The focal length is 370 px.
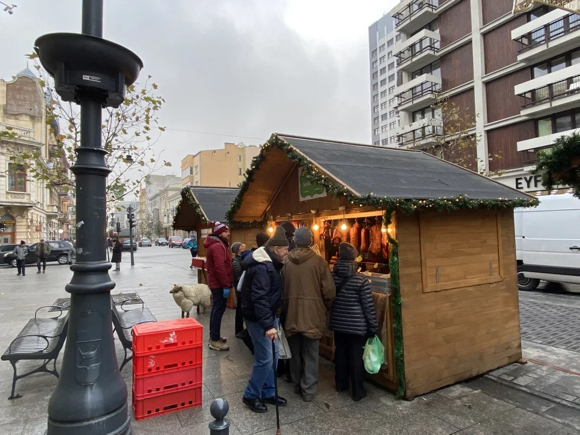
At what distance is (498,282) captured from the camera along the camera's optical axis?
5.01 metres

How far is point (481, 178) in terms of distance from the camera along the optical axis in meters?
5.81

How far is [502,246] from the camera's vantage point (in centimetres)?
512

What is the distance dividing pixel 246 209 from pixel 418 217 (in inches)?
165

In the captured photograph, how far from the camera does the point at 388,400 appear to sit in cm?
411

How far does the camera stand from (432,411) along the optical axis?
151 inches

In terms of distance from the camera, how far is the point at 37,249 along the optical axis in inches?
760

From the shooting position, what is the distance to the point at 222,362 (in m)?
5.33

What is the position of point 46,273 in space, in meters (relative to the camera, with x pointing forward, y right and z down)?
(18.84, -12.54, 2.88)

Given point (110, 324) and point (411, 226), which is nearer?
point (110, 324)

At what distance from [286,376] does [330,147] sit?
3.44m

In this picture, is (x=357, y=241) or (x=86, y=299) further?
(x=357, y=241)

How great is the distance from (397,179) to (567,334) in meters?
4.84

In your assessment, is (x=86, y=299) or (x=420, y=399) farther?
(x=420, y=399)

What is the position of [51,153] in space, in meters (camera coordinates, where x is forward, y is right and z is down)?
(8.15, -5.33, -1.43)

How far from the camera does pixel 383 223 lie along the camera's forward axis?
14.4ft

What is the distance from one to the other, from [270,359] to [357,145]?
3.92m

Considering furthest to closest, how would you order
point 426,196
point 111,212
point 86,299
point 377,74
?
point 377,74
point 111,212
point 426,196
point 86,299

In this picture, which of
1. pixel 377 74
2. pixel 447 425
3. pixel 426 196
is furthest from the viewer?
pixel 377 74

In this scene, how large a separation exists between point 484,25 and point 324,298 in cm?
2909

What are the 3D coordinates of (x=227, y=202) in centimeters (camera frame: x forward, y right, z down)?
(1020, -174, -41)

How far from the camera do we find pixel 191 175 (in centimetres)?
7131

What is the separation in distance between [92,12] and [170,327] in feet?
9.99
